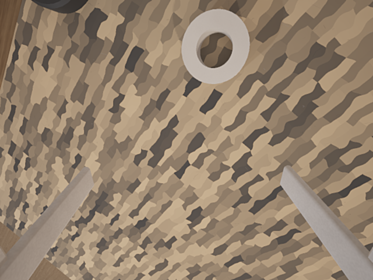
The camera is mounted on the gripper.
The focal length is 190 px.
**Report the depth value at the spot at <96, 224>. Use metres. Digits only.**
0.303

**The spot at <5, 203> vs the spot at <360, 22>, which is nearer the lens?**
spot at <360, 22>

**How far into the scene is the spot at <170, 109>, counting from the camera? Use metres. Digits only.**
0.211

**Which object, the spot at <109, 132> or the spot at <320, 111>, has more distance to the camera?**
spot at <109, 132>

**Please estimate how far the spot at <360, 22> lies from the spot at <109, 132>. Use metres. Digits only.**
0.268

